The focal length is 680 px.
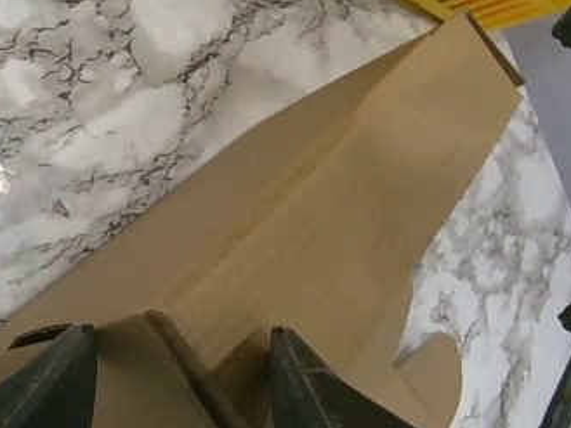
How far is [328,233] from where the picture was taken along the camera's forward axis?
0.178m

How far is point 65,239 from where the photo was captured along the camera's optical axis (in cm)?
22.7

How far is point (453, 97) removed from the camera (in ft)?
0.814

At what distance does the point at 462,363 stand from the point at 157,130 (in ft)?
0.819

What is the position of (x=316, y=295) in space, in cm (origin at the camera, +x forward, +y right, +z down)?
(16.7, 0.7, 2.0)

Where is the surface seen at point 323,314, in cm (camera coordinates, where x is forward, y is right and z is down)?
(16.7, 0.9, 2.5)

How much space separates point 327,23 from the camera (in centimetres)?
39.5

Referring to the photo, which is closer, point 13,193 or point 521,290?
point 13,193

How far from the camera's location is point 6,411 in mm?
90

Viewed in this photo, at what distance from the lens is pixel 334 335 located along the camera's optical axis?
0.168m

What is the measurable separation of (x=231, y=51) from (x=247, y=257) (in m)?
0.190

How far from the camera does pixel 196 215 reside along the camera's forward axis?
0.633 ft

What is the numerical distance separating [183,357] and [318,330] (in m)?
0.041

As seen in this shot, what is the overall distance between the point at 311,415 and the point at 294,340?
0.039m

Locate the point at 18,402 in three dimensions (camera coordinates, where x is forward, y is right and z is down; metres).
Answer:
(0.094, -0.039, 0.028)

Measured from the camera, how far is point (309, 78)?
0.367 meters

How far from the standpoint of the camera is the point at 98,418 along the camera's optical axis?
0.164 metres

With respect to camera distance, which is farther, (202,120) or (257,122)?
(257,122)

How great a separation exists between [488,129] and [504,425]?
256 mm

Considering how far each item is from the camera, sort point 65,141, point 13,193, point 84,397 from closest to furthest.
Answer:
point 84,397 → point 13,193 → point 65,141

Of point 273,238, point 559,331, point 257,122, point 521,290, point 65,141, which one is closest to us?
point 273,238

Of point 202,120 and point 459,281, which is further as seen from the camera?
point 459,281

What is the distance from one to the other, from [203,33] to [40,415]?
0.241 metres
